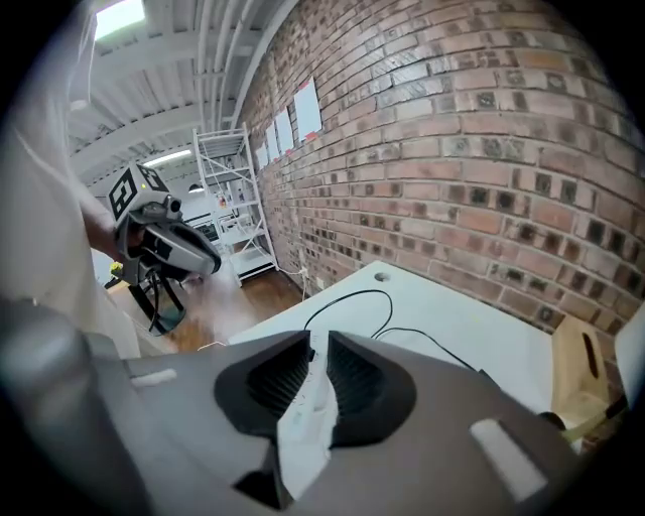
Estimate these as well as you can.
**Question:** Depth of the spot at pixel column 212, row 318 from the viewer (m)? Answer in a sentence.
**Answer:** Judging by eye, the spot at pixel column 212, row 318 is 1.44 m from the camera.

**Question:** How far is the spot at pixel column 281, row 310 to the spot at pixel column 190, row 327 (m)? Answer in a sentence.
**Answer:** The straight-line distance between the spot at pixel column 281, row 310 and the spot at pixel column 190, row 327 is 1.12 m.

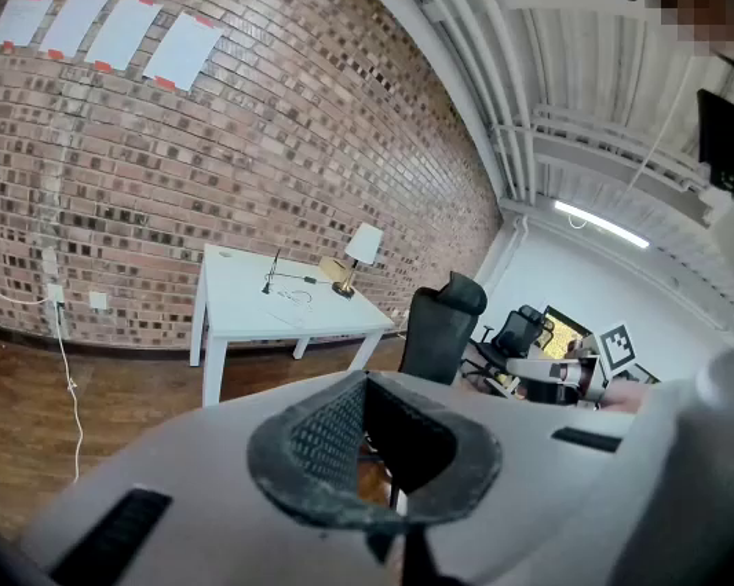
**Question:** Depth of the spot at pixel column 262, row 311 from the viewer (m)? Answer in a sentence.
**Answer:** Judging by eye, the spot at pixel column 262, row 311 is 0.62 m from the camera.

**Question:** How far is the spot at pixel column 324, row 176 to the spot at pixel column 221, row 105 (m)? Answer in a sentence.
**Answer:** The straight-line distance between the spot at pixel column 324, row 176 and the spot at pixel column 221, row 105 is 0.61 m.

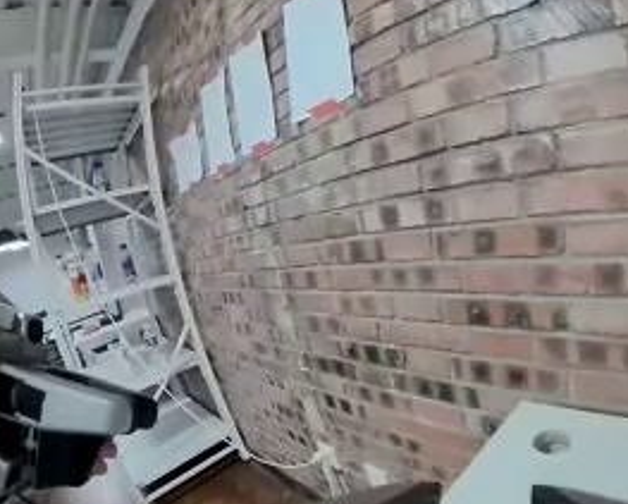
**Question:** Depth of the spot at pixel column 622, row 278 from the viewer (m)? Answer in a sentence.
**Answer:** Judging by eye, the spot at pixel column 622, row 278 is 0.35 m from the camera.

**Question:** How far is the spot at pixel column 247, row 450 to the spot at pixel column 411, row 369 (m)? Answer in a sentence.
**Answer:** The straight-line distance between the spot at pixel column 247, row 450 and the spot at pixel column 411, row 369 is 1.56 m.

